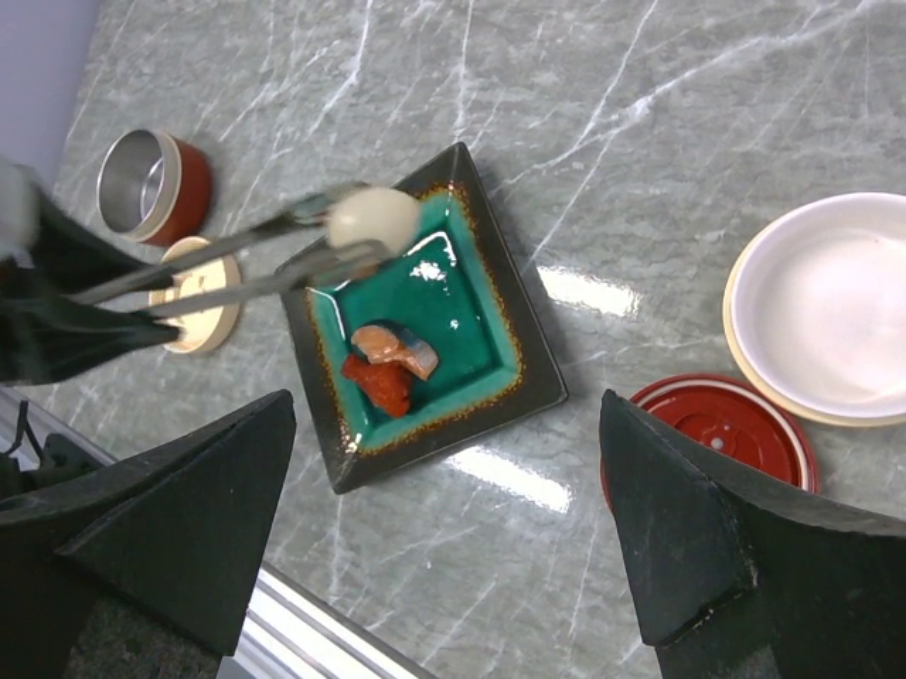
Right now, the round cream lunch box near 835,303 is 260 mm from the gripper tips.
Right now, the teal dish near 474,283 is 267 mm from the gripper tips.
